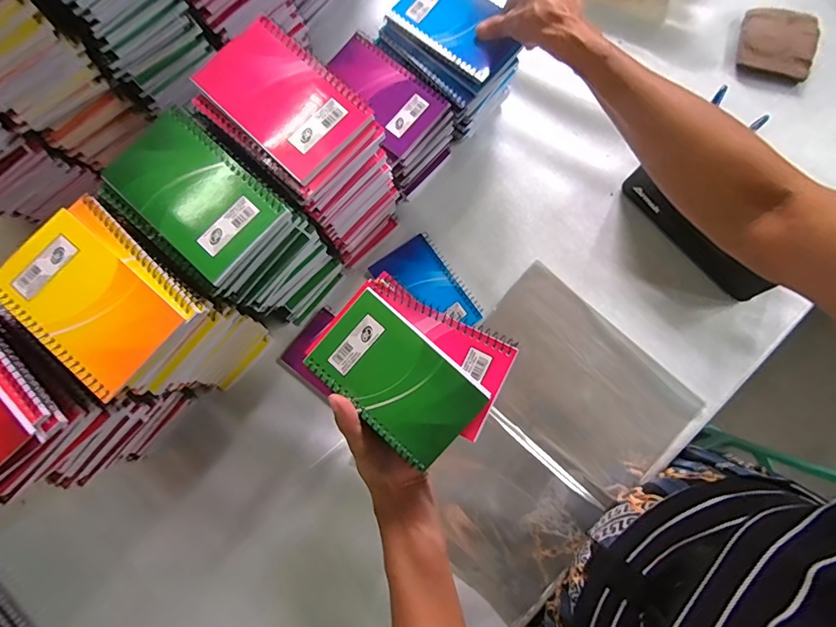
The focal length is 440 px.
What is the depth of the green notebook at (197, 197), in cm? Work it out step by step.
Edge pixels: (134, 141), (251, 249)
Physical span: about 12.6 cm
Apparent span = sqrt((251 - 134)^2 + (249 - 141)^2) = 159 px
Depth = focal length * physical span / apparent span = 440 * 12.6 / 159 = 34.9 cm
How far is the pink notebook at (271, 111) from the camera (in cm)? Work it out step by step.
Edge pixels: (226, 45), (341, 150)
Physical span: about 12.6 cm
Apparent span = sqrt((341 - 226)^2 + (150 - 45)^2) = 156 px
Depth = focal length * physical span / apparent span = 440 * 12.6 / 156 = 35.5 cm
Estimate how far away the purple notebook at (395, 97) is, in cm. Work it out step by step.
Edge pixels: (335, 55), (426, 135)
Physical span: about 13.0 cm
Apparent span = sqrt((426 - 335)^2 + (135 - 55)^2) = 121 px
Depth = focal length * physical span / apparent span = 440 * 13.0 / 121 = 47.3 cm
